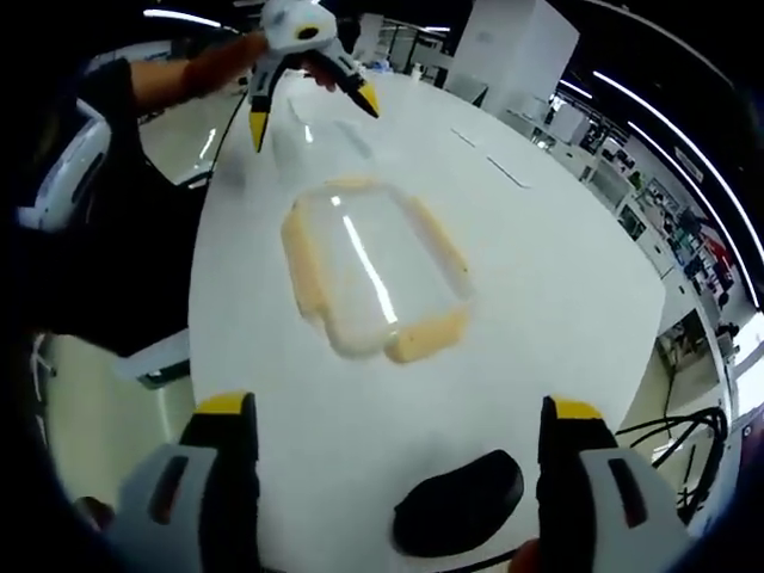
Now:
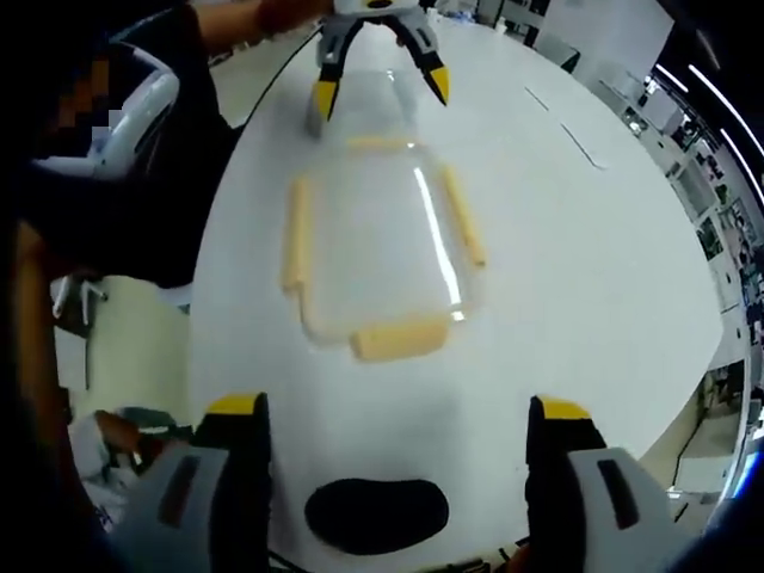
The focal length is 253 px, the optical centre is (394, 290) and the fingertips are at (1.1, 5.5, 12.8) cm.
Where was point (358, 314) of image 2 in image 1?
[385, 324]
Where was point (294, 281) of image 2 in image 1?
[315, 304]
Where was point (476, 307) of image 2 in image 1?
[474, 305]
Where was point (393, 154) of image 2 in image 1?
[364, 190]
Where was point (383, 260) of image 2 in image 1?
[391, 277]
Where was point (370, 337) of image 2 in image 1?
[409, 338]
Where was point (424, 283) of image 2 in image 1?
[430, 291]
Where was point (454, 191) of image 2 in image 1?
[429, 215]
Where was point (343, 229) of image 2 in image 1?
[346, 254]
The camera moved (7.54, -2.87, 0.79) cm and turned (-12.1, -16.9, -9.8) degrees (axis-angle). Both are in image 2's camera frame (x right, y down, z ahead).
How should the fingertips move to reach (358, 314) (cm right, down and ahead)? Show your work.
Same point in image 1: (385, 324)
Lens distortion: small
Corrected for the turn = (385, 324) rotated by (12.1, 16.9, 9.8) degrees = (460, 275)
Parallax in x = 460 - 358 = 102 px
Pixels from centre = 460 - 394 = 66 px
Depth = (focal length · move right - pixels from centre · move ahead) / parallax = (253 · 7.54 - 66 · 0.79) / 102 = (1907.62 - 52.14) / 102 = 1855.48 / 102 = 18.2 cm
Right of the camera = (x - centre x) · depth / focal length = (358 - 394) · 18.2 / 253 = -2.6 cm
Down from the camera = (y - centre y) · depth / focal length = (314 - 290) · 18.2 / 253 = 1.7 cm
Offset = (right, down, depth) - fingertips = (-2.6, 1.7, 18.2) - (1.1, 5.5, 12.8) = (-3.7, -3.8, 5.4) cm
Between the fingers? no
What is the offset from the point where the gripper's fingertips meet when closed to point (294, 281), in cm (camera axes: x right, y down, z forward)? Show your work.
Same point in image 1: (315, 304)
Lens distortion: small
Corrected for the turn = (315, 304) rotated by (12.1, 16.9, 9.8) degrees = (395, 244)
Parallax in x = 395 - 294 = 101 px
Pixels from centre = 395 - 394 = 1 px
Depth = (focal length · move right - pixels from centre · move ahead) / parallax = (253 · 7.54 - 1 · 0.79) / 101 = (1907.62 - 0.79) / 101 = 1906.83 / 101 = 18.9 cm
Right of the camera ≈ -8.0 cm
Down from the camera ≈ -0.7 cm
Offset = (right, down, depth) - fingertips = (-8.0, -0.7, 18.9) - (1.1, 5.5, 12.8) = (-9.1, -6.2, 6.1) cm
Between the fingers? no
